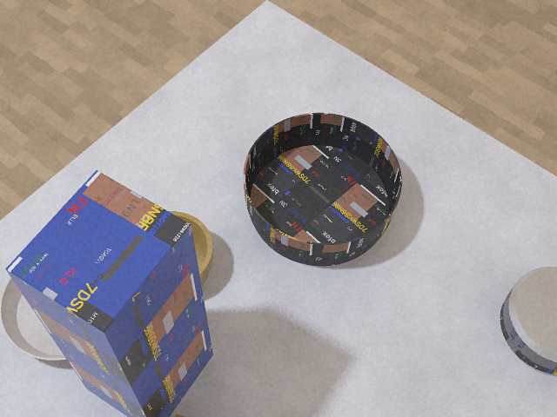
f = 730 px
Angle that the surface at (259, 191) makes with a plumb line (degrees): 90 degrees
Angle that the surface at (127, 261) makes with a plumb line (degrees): 90 degrees
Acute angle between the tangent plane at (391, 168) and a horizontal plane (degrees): 88 degrees
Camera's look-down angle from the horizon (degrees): 59 degrees
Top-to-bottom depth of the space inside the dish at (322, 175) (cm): 4.4cm
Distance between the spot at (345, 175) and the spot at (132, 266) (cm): 32.7cm
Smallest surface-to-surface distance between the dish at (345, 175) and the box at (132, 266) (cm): 10.3cm
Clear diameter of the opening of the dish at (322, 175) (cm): 13.4cm
